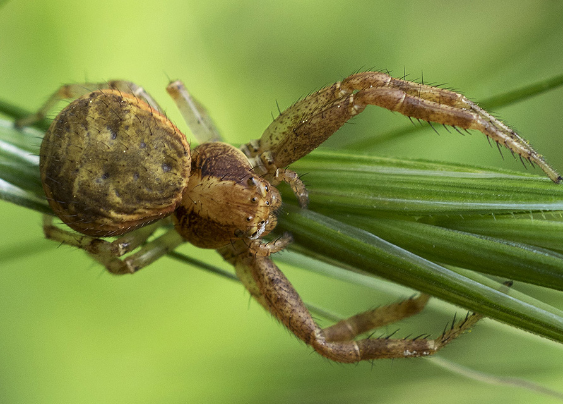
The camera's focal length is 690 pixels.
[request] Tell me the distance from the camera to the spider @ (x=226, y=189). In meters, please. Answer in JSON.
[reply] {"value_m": 0.020}
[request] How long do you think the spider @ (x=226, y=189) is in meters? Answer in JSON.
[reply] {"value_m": 0.015}
